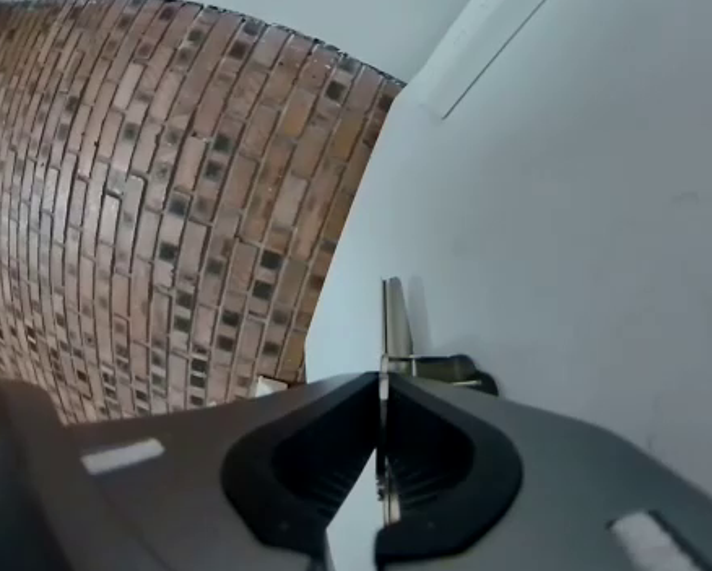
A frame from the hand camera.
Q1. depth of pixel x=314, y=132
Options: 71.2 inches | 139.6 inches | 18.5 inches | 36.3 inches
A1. 18.5 inches

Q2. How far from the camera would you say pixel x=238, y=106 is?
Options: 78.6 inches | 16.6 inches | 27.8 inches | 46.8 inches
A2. 16.6 inches

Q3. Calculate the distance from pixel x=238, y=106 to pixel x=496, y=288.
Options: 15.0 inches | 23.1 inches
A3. 23.1 inches

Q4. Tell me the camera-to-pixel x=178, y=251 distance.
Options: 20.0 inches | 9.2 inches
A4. 20.0 inches

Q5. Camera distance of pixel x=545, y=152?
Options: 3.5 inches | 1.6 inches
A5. 3.5 inches

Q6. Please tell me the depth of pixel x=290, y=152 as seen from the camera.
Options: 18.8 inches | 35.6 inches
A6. 18.8 inches

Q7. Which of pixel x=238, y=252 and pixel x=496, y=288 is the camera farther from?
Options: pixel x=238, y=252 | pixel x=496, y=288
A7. pixel x=238, y=252

